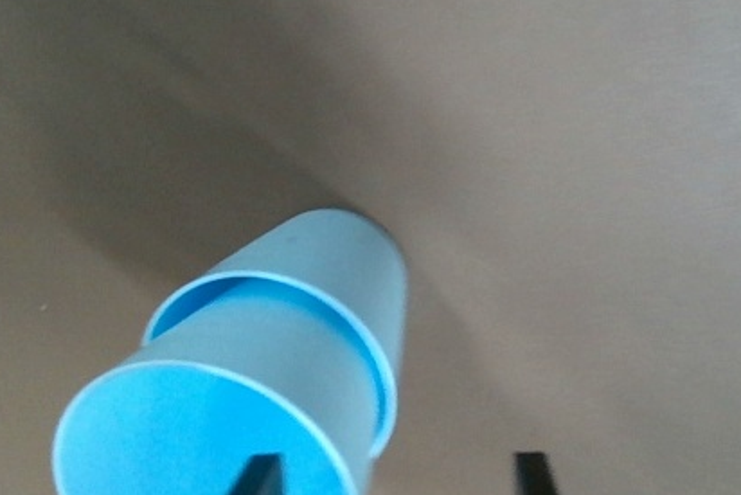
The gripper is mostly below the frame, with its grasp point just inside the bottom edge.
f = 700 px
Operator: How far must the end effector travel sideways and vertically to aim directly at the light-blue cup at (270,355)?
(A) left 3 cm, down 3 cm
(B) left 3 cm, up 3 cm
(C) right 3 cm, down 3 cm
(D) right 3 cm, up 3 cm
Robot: (B) left 3 cm, up 3 cm
